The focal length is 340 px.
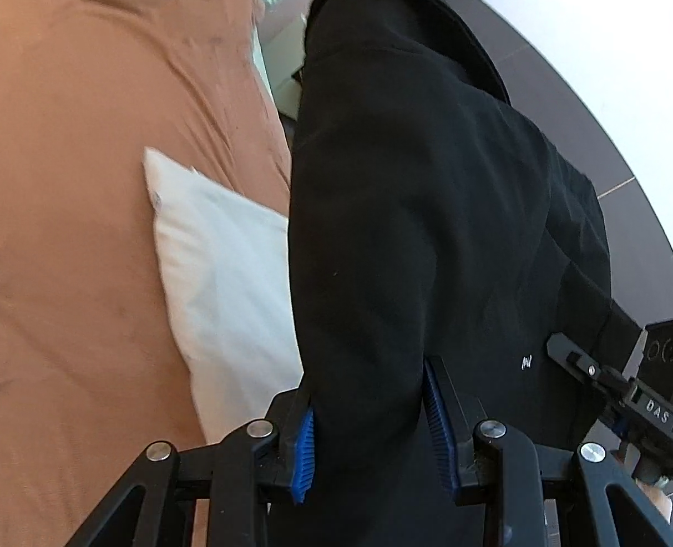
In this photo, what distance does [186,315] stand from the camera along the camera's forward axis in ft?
0.893

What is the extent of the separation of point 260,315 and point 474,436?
27.4 cm

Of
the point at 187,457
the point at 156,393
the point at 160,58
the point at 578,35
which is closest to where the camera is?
the point at 187,457

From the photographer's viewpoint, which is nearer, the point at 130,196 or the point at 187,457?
the point at 187,457

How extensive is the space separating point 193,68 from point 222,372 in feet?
1.604

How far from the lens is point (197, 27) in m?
0.472

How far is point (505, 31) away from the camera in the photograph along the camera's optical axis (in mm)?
1074

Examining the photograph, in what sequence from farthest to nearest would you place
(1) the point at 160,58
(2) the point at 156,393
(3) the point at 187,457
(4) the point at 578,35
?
(4) the point at 578,35 > (1) the point at 160,58 > (2) the point at 156,393 > (3) the point at 187,457

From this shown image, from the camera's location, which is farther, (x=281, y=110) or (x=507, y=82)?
(x=281, y=110)

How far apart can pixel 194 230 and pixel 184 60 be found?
36.1 centimetres

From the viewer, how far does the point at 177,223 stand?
0.303 meters

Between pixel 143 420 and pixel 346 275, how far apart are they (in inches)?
9.52

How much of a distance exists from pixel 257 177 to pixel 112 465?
41.6 cm

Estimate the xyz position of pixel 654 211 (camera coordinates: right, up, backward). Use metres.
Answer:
(1.084, 0.222, -0.762)

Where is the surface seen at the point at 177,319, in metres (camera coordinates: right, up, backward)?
(-0.140, -0.040, -0.271)

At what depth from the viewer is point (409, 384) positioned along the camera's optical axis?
0.098 meters

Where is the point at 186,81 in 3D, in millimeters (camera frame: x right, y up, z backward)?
(-251, 307, -444)

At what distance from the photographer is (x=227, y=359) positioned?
0.272m

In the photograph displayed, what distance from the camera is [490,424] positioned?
71 mm

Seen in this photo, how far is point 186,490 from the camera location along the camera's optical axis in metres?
0.062

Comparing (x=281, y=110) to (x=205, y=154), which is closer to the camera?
(x=205, y=154)

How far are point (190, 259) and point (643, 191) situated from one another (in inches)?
51.99

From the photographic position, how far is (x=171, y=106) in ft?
1.324
